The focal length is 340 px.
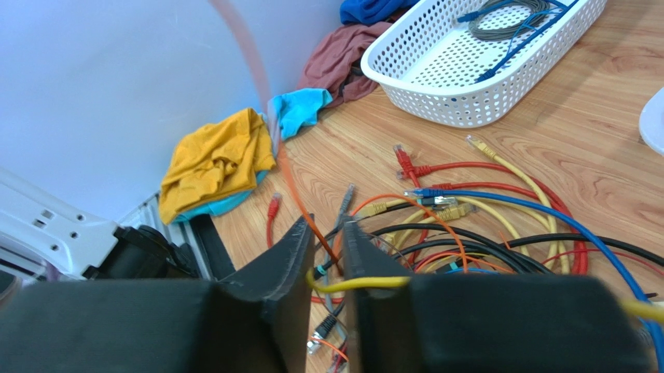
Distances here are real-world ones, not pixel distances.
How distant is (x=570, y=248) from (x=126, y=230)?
1.502 ft

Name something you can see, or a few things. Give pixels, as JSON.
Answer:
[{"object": "yellow cable", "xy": [366, 283]}]

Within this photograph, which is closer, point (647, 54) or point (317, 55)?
point (647, 54)

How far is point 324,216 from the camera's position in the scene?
463 millimetres

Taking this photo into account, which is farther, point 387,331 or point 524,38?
point 524,38

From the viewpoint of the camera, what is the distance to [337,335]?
351 millimetres

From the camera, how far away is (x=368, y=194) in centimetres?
45.4

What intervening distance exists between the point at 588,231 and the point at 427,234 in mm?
146

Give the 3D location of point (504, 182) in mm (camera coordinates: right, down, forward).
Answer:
(201, -3, 378)

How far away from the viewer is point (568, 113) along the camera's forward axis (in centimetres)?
39.8

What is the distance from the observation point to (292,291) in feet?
0.233

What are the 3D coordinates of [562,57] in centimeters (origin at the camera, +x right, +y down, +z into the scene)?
(32.4, -17.6, 45.7)

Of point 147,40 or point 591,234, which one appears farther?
point 147,40

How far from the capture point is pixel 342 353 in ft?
1.073

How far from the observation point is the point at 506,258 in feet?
0.953

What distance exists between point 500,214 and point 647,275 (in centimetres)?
12.2

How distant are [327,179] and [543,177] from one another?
0.278 metres

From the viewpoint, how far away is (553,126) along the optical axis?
39.6 cm
